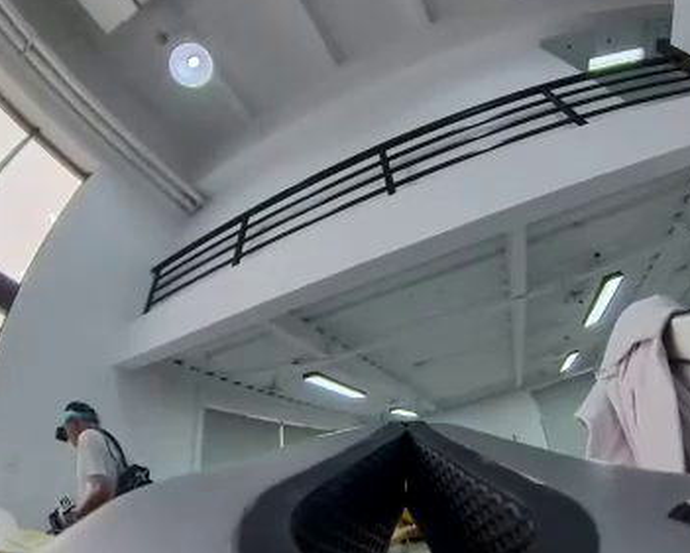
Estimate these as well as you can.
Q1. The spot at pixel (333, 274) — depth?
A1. Maybe 1.819 meters.

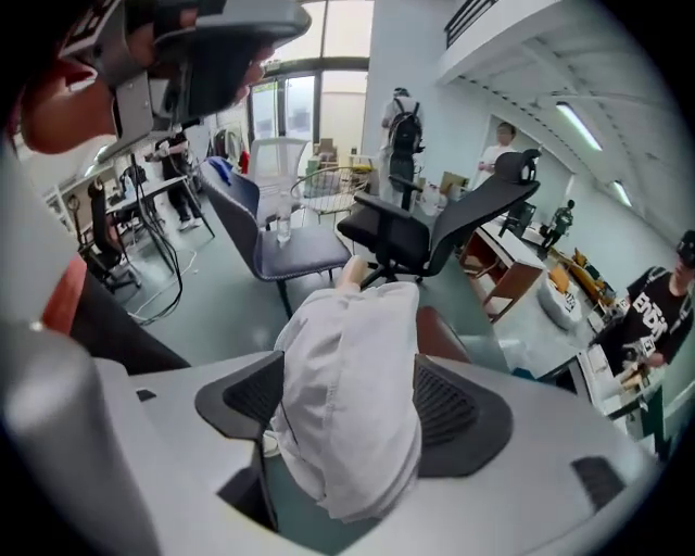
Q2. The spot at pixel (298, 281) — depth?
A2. Maybe 1.163 meters.

